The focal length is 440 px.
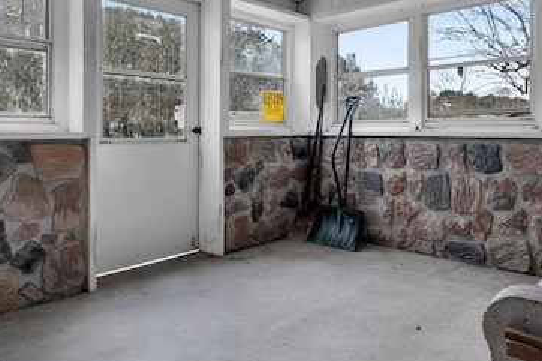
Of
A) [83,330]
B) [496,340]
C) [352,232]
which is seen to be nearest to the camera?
[496,340]

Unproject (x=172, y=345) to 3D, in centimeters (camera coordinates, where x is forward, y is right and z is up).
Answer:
(227, -44, -76)

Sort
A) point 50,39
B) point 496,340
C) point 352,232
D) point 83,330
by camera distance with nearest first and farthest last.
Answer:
point 496,340 < point 83,330 < point 50,39 < point 352,232

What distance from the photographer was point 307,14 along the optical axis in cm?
428

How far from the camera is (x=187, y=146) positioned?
3798 mm

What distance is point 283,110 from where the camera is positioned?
4.43 m

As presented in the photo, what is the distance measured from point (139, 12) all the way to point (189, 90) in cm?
70

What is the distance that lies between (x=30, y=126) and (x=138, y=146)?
28.7 inches

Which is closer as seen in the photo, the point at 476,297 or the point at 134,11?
the point at 476,297

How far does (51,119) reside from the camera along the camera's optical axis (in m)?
3.06

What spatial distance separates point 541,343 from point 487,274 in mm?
2336

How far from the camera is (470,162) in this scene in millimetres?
3243

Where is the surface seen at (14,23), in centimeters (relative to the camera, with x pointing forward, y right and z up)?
(286, -155, 98)

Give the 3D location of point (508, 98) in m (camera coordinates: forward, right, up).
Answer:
(3.14, 1.83, 0.63)

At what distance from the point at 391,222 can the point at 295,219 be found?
96cm

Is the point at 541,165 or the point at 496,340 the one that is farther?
the point at 541,165

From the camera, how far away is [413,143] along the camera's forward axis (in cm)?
359

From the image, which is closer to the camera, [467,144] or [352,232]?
[467,144]

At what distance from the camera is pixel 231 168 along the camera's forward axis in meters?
3.79

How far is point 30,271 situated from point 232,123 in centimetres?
189

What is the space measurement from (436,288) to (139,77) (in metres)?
2.61

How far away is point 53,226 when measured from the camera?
2950 mm

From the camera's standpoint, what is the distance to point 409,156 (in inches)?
143
